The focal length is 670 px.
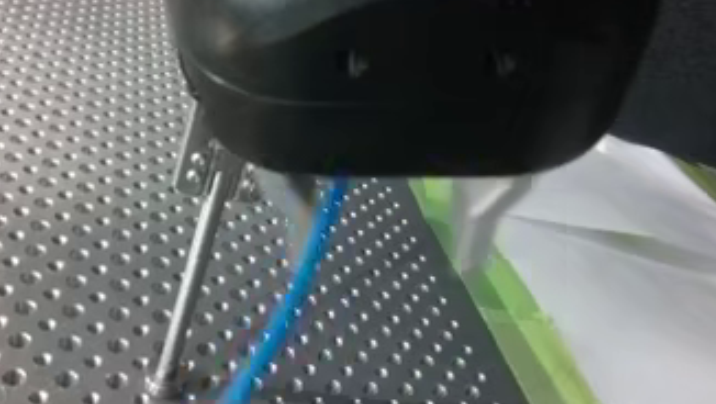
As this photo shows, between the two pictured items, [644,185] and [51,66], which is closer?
[51,66]

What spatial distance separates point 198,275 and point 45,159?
0.191 m

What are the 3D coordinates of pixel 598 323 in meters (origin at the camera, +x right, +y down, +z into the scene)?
(0.161, 0.082, 0.452)

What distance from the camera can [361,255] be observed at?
1.376 ft

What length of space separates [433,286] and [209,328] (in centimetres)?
15.4

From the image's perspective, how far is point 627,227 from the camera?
60.4cm

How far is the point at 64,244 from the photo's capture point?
33.7 centimetres

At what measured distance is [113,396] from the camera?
10.78 inches

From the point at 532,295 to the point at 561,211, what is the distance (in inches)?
6.24

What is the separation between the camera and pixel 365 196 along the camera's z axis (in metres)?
0.484

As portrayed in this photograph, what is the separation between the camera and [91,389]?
273 mm

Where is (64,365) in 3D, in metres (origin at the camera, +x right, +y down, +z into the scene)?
(-0.125, 0.070, 0.279)

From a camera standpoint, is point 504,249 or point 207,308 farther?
point 504,249

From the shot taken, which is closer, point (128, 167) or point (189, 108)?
point (128, 167)

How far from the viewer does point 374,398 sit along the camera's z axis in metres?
0.324

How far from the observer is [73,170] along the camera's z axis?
15.37 inches

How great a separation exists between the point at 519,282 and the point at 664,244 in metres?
0.220

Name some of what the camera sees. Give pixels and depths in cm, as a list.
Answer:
- upright post [196, 273]: 25.4 cm
